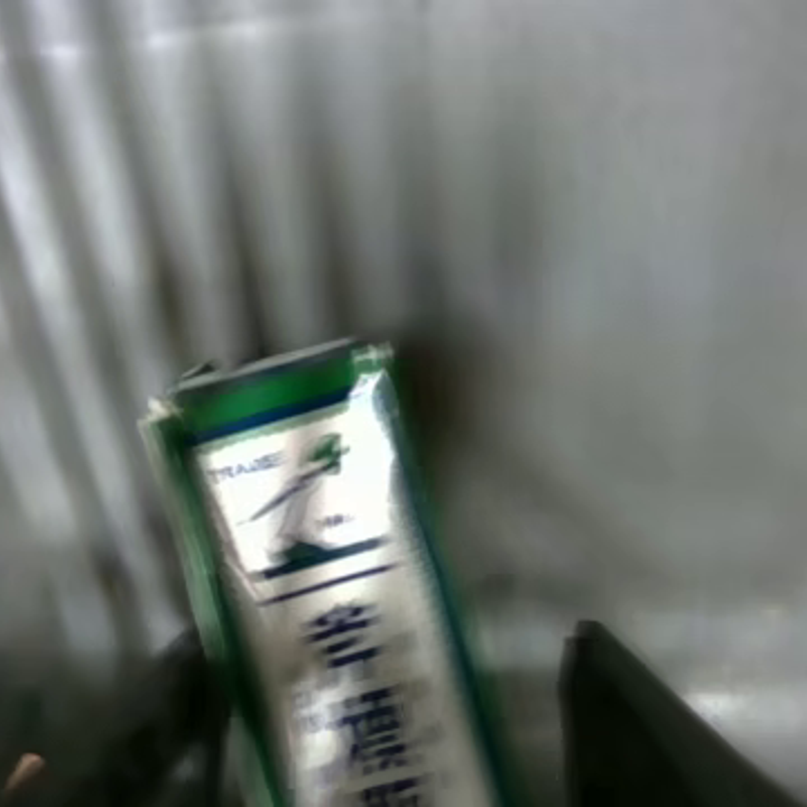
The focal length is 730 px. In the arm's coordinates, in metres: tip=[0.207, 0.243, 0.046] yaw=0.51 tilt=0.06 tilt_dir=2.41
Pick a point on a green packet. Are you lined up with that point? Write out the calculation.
Green packet: at (321, 595)
Where the gripper would land: (394, 662)
Error right in the picture ≈ -0.008 m
Error up in the picture ≈ 0.017 m
Picture right, in the arm's axes = (cos(yaw), sin(yaw)) = (cos(0.51), sin(0.51)) = (0.873, 0.488)
Picture up, in the arm's axes = (-sin(yaw), cos(yaw)) = (-0.488, 0.873)
Move = error right · picture right + error up · picture up = -0.008 · (0.873, 0.488) + 0.017 · (-0.488, 0.873) = (-0.015, 0.011) m
Goal = tip + move = (0.207, 0.243) + (-0.015, 0.011) = (0.192, 0.254) m
Distance to move = √((-0.015)² + 0.011²) = 0.019 m
Lined up (within 0.02 m)? 0.019 < 0.02, so yes
